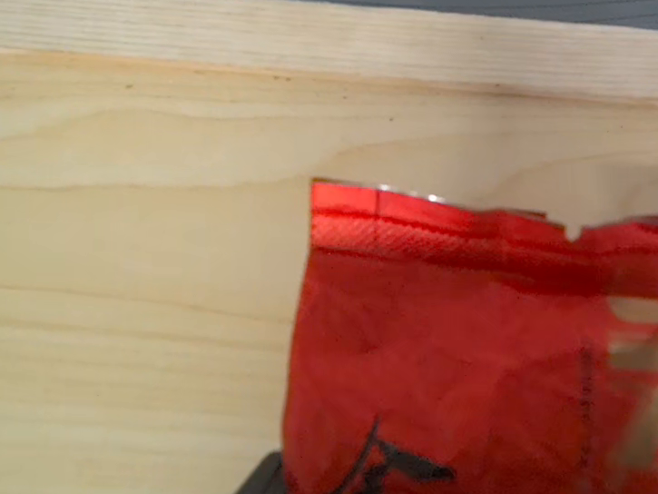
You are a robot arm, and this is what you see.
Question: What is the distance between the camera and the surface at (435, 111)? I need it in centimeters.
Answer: 13.8 cm

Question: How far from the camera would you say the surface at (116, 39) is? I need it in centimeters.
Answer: 15.2 cm

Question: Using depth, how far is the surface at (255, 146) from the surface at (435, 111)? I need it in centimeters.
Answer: 4.1 cm

